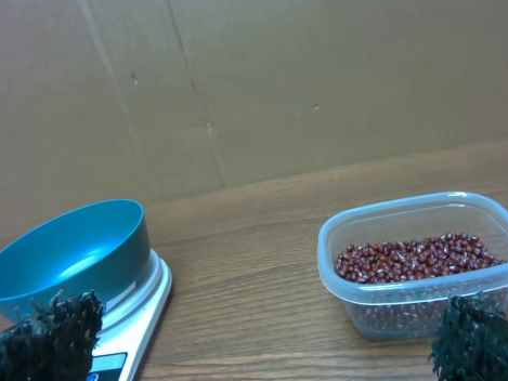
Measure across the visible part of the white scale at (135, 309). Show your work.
Physical span ≈ 5.0 cm
Edge pixels: (106, 309), (153, 329)
Span in the image = √((153 − 106)² + (329 − 309)²) = 51 px
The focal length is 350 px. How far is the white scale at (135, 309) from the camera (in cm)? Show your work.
Depth = focal length × physical span ÷ span in the image = 350 × 5.0 ÷ 51 = 34.3 cm
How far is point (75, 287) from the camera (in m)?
0.306
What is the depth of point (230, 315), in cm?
35.8
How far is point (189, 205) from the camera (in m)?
0.623
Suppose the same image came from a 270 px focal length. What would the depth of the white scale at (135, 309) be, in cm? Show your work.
Depth = focal length × physical span ÷ span in the image = 270 × 5.0 ÷ 51 = 26.5 cm
